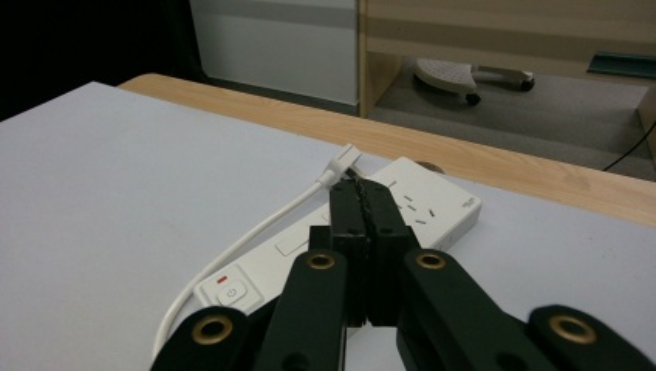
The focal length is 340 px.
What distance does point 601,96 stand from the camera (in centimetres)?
168.6

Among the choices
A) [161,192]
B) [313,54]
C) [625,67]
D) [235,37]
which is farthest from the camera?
[235,37]

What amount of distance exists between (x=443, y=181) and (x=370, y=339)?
0.476 ft

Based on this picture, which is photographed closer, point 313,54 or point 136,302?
point 136,302

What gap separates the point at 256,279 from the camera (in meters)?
0.226

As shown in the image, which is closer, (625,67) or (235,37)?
(625,67)

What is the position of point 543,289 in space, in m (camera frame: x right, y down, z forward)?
(0.153, 0.074, 0.236)

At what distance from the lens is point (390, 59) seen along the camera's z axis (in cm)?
173.5

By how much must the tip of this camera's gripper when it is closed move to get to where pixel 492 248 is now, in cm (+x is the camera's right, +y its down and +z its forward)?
(12.2, 4.3, 15.3)

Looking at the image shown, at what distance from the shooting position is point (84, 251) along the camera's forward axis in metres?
0.283

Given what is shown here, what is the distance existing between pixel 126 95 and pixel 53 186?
0.209 meters

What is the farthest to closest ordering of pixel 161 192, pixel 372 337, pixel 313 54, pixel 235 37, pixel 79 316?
1. pixel 235 37
2. pixel 313 54
3. pixel 161 192
4. pixel 79 316
5. pixel 372 337

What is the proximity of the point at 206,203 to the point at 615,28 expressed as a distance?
1343mm

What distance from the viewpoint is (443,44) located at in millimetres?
1270

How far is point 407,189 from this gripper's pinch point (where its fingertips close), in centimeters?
18.2

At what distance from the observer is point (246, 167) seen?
0.358m

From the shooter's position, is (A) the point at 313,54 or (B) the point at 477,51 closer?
(B) the point at 477,51

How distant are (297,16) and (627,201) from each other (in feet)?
4.490

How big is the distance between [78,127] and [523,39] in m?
1.309

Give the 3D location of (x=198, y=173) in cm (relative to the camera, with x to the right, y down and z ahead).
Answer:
(-13.6, -1.2, 35.4)

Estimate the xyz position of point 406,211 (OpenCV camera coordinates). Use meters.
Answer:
(0.062, 0.020, 0.266)

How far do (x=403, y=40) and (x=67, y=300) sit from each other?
1.348 m

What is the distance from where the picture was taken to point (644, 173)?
123.9cm

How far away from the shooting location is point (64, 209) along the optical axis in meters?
0.324

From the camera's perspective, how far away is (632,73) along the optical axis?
1.095 metres

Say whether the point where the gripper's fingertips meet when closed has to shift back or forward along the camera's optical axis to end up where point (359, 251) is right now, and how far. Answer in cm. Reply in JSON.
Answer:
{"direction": "back", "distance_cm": 3.5}

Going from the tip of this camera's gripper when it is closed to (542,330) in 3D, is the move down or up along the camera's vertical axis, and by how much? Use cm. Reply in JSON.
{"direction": "down", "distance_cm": 1.7}
